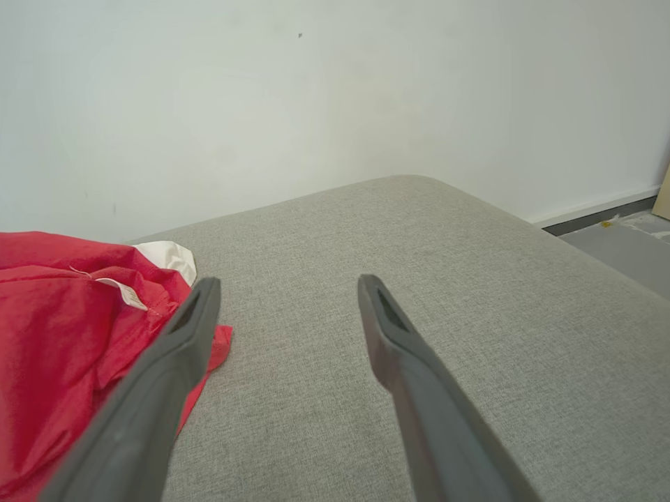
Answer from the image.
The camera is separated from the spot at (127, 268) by 23.5cm.
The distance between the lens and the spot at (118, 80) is 48.2cm.
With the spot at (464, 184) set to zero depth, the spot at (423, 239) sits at -42.2cm.
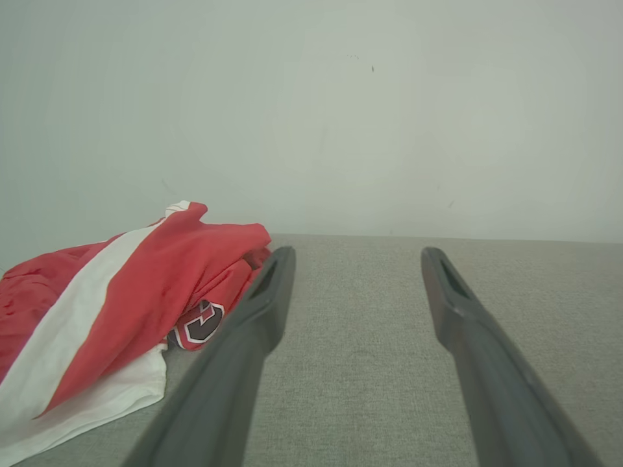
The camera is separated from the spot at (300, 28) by 52.0cm.
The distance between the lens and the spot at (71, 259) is 34.0cm.
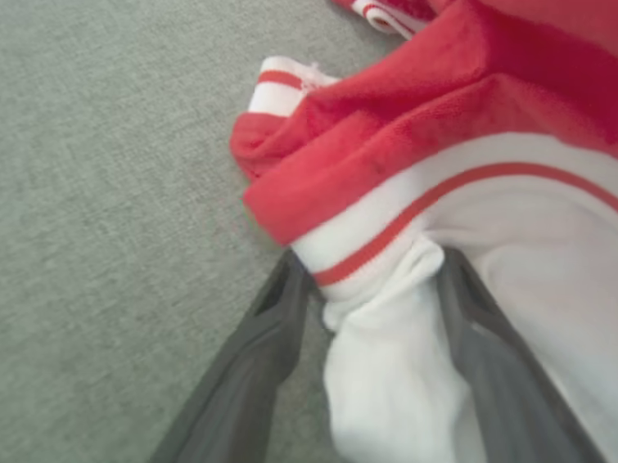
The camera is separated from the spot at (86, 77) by 13.2cm.
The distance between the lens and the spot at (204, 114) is 12.5cm.
